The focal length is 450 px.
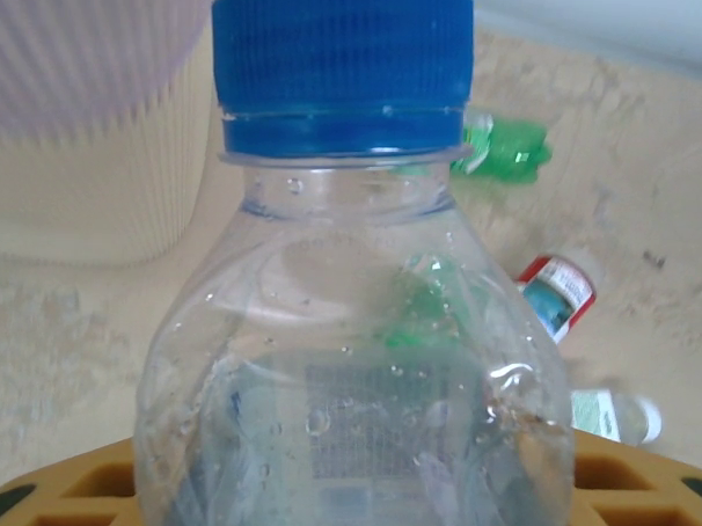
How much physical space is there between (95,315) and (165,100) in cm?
21.4

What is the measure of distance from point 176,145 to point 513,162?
0.32m

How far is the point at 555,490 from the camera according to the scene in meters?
0.06

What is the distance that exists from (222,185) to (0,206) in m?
0.18

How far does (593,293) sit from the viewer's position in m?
0.38

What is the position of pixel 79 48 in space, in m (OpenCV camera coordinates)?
(-0.075, -0.060, 0.124)

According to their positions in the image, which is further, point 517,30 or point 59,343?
point 517,30

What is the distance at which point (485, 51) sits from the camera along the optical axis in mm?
521

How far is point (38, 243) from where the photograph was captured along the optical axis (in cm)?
28.3

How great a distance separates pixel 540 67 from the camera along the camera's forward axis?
21.22 inches

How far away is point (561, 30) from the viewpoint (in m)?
0.58

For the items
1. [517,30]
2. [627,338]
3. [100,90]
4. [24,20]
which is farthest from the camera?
[517,30]

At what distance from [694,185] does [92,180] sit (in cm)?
64.8

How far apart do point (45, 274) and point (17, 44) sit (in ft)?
0.88

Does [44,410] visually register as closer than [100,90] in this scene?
No

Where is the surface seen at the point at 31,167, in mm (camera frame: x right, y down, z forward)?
(-126, -38, 176)

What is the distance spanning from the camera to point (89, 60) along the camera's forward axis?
13.1 cm

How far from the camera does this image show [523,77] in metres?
0.53

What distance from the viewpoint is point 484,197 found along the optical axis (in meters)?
0.46

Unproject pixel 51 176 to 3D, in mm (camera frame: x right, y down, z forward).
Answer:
(-126, -36, 187)

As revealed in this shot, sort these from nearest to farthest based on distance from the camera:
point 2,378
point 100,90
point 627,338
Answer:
point 100,90
point 2,378
point 627,338

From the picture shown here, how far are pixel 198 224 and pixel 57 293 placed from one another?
115 mm
